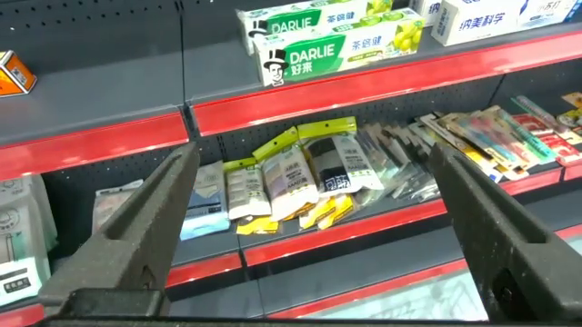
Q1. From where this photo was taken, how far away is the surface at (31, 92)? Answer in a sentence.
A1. Its depth is about 41.4 cm.

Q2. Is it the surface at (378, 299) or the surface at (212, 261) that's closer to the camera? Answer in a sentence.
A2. The surface at (212, 261) is closer.

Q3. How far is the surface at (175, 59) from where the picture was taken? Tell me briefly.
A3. Somewhere near 45.5 cm.

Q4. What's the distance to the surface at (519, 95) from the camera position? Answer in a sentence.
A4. The camera is 101.4 cm from the surface at (519, 95).

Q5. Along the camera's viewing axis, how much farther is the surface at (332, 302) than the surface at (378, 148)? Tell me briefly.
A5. by 20.5 cm

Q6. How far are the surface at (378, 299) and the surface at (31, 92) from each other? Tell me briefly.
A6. Estimated: 113.5 cm.

